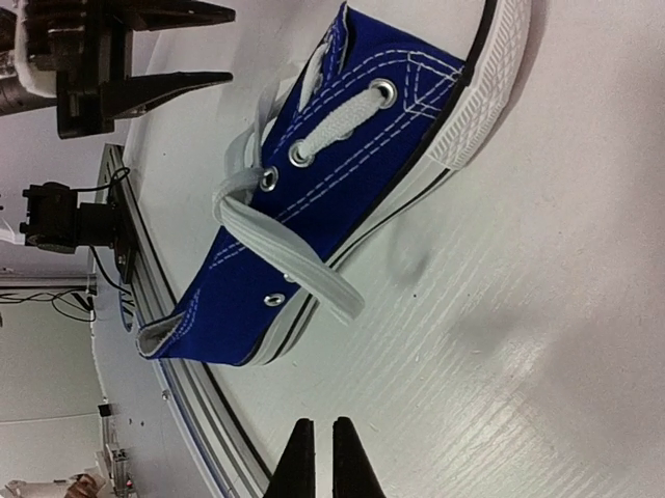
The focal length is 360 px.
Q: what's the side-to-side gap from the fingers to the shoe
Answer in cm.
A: 2.0 centimeters right
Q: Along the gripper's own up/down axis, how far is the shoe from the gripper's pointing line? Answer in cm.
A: 8.5 centimeters up
